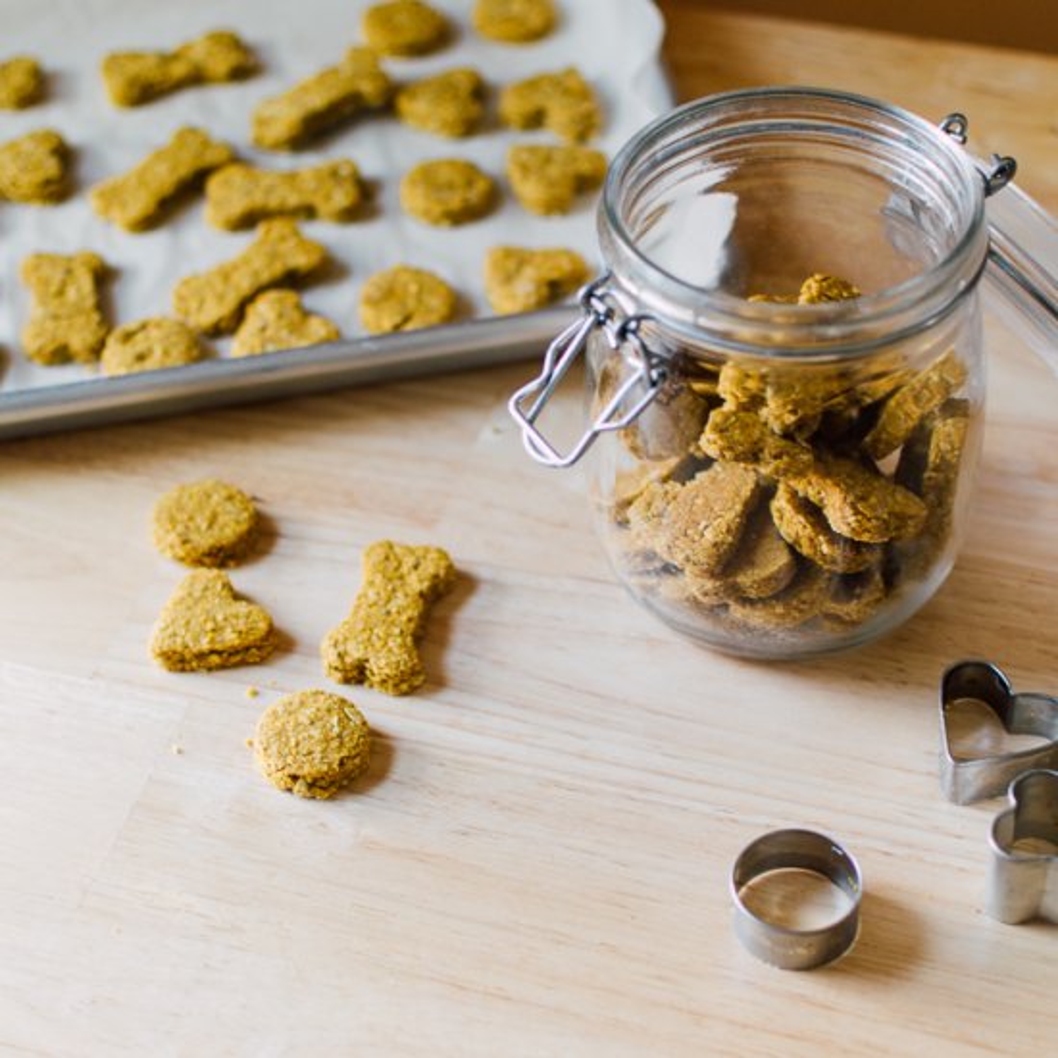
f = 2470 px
The longest measurement of the peanut butter dog treat near (283, 195) is around 0.049 metres.
From the image, the width of the round dog treat near (312, 743) is estimated at 0.030 metres.
Tip to tip, the golden brown biscuit near (247, 277) measures about 0.046 metres.
The distance between the camera and the round dog treat near (312, 743) comes out to 0.630 metres.
The width across the metal cookie cutter near (785, 935) works out to 0.030 metres.
For the peanut butter dog treat near (283, 195) versus the metal cookie cutter near (785, 935), the deeper object is the peanut butter dog treat.
